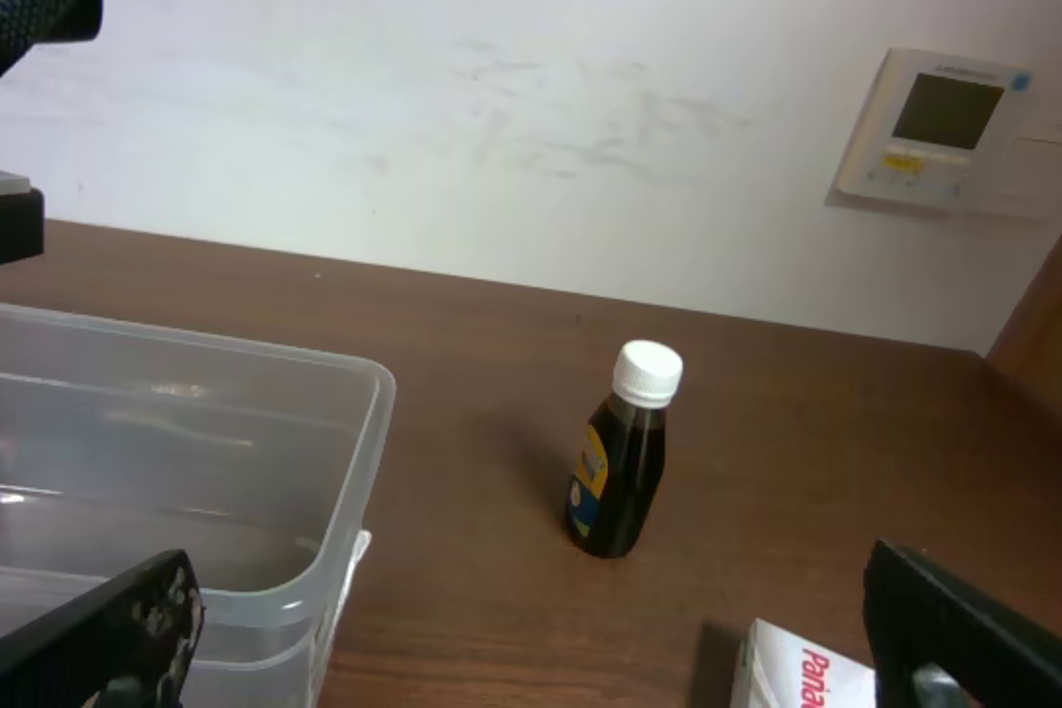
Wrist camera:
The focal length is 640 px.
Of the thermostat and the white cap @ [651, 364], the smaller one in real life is the white cap.
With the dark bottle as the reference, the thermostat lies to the right in the picture.
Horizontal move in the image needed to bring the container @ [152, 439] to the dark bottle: right.
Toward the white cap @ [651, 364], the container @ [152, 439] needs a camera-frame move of 23.2 cm right, 3.5 cm up and 0.2 cm back.
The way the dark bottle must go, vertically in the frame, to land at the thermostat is up.
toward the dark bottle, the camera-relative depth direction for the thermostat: closer
